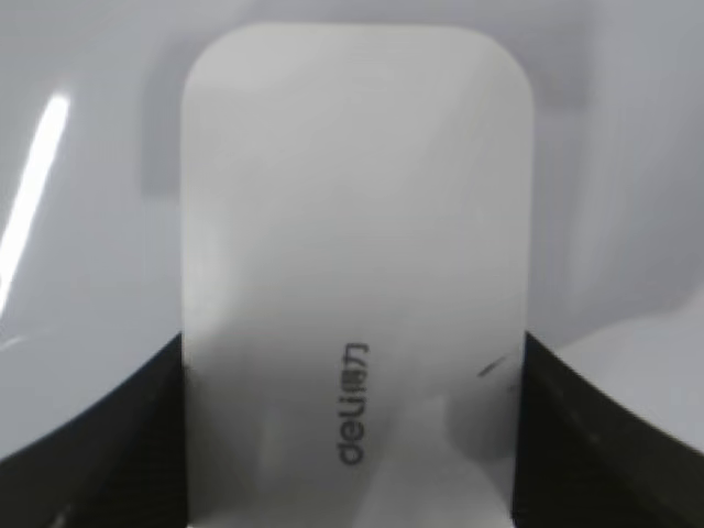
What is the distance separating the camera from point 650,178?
0.126 meters

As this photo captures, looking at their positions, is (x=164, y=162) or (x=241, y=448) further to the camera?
(x=164, y=162)

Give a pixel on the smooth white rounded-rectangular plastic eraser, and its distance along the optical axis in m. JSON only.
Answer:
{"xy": [356, 264], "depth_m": 0.097}

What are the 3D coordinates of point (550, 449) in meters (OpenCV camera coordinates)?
(0.031, 0.033, 0.087)

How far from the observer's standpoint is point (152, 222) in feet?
0.431

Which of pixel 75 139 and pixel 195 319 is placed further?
pixel 75 139

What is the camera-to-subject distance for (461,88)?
0.095 metres

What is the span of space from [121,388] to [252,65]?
0.194ft

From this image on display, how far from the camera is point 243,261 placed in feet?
0.318

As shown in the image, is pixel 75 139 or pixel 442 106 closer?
pixel 442 106

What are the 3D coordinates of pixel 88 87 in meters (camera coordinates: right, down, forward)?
(-0.062, -0.036, 0.126)

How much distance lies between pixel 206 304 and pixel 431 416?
46 millimetres

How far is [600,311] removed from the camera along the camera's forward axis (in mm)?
131

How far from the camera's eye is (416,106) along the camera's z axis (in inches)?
3.75

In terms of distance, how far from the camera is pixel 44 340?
138mm

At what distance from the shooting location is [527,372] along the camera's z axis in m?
0.098

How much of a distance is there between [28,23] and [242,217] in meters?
0.077

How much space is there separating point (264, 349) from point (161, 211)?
5.2 centimetres
